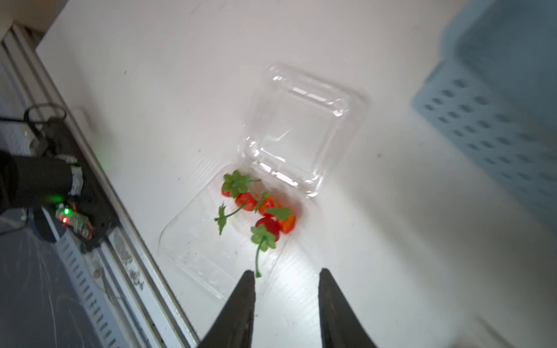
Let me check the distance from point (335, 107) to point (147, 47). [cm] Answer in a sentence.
Taking depth into account, point (335, 107) and point (147, 47) are 26.9 cm apart.
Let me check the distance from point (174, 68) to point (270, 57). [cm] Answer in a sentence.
Taking depth into account, point (174, 68) and point (270, 57) are 13.2 cm apart.
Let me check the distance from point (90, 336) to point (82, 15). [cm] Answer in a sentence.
Taking depth into account, point (90, 336) and point (82, 15) are 44.8 cm apart.
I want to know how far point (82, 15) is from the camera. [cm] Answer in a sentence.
The range from the camera to point (82, 15) is 30.8 cm.
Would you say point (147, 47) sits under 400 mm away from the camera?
yes
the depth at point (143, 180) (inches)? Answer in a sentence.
Point (143, 180) has a depth from the camera of 10.2 in.
